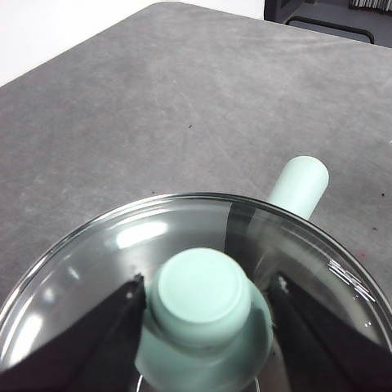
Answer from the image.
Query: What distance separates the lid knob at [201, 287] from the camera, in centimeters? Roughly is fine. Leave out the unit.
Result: 11
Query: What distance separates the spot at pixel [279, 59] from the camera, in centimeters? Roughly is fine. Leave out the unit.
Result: 61
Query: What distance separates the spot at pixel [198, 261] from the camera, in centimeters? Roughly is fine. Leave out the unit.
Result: 12
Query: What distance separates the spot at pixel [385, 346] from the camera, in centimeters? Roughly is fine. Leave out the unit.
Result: 14
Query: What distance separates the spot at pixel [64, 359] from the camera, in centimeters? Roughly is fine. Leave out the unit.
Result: 8
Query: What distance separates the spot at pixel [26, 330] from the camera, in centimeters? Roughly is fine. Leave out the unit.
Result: 15
